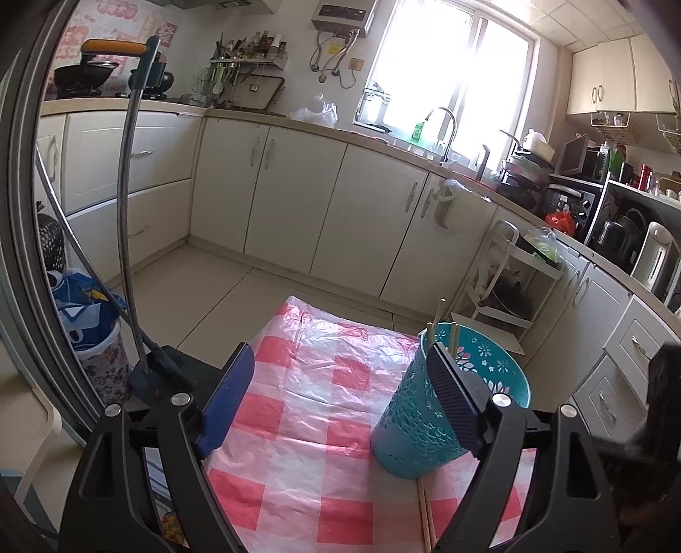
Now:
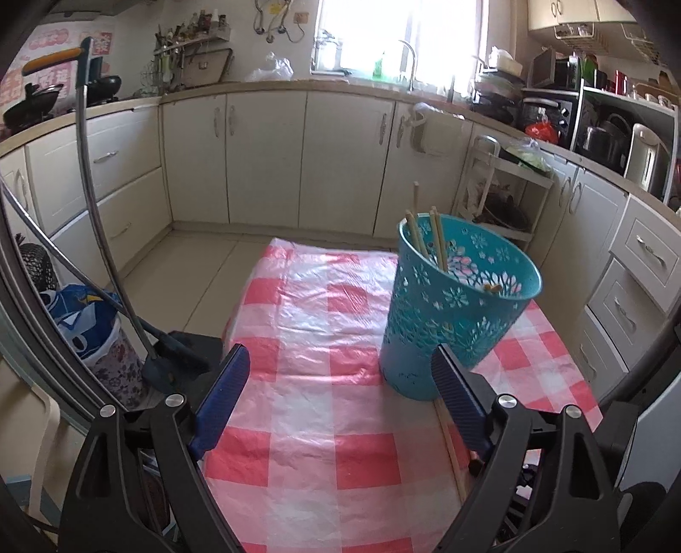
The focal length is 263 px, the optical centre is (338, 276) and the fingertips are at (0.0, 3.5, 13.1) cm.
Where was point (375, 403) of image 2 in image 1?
[361, 475]
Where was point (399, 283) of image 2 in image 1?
[408, 385]
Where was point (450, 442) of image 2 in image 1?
[425, 516]
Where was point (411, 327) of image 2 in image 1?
[410, 423]
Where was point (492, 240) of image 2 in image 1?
[496, 351]
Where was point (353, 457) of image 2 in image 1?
[335, 517]
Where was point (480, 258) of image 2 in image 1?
[481, 365]
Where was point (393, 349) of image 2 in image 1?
[388, 433]
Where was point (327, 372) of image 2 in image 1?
[323, 441]
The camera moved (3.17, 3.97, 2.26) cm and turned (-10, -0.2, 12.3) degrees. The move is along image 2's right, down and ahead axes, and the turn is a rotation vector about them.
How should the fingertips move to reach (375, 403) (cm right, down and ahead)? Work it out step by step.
In image 1: (361, 475)
Lens distortion: too large to triangulate
Estimated depth ≈ 24.3 cm
Right of the camera ≈ 3.7 cm
Down from the camera ≈ 12.9 cm
From the fingertips = (right, down, depth) − fingertips = (3.7, 12.9, 24.3) − (0.0, 3.5, 13.1) = (3.7, 9.4, 11.2) cm
Is that point where the fingertips would close? no
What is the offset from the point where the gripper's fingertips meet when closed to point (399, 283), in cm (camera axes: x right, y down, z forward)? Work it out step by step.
In image 1: (408, 385)
Lens distortion: too large to triangulate
Estimated depth ≈ 21.3 cm
Right of the camera ≈ 5.1 cm
Down from the camera ≈ 0.5 cm
From the fingertips = (right, down, depth) − fingertips = (5.1, 0.5, 21.3) − (0.0, 3.5, 13.1) = (5.1, -3.0, 8.2) cm
Is that point where the fingertips would close? no
